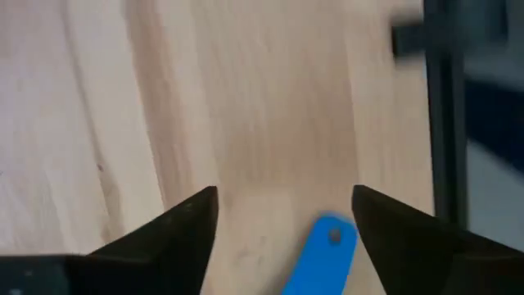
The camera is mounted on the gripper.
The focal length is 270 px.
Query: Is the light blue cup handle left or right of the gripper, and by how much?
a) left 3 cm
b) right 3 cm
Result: b
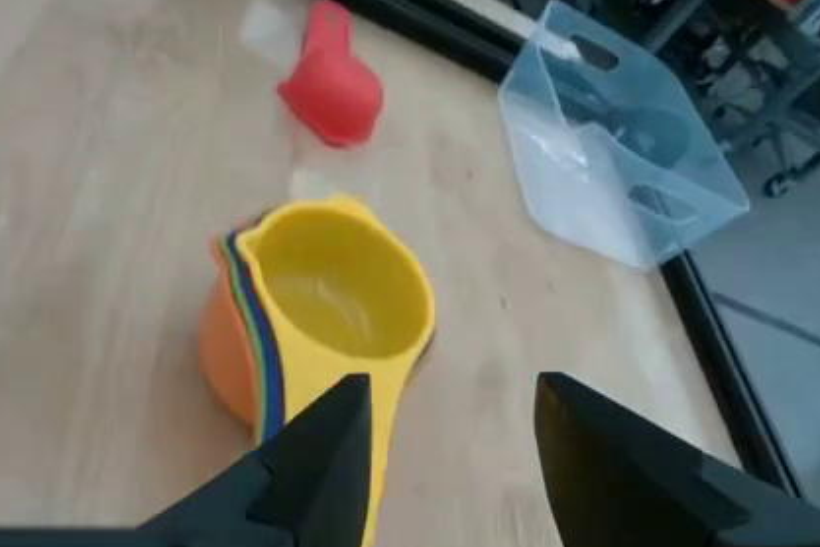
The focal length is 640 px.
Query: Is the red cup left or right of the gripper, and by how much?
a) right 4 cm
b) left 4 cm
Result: b
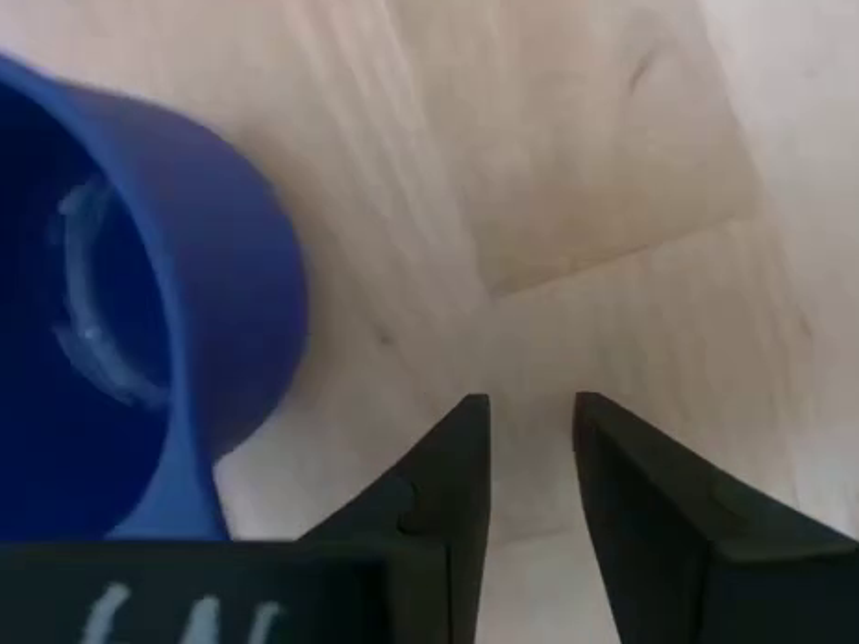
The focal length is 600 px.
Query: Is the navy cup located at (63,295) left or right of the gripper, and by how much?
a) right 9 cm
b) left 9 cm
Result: b
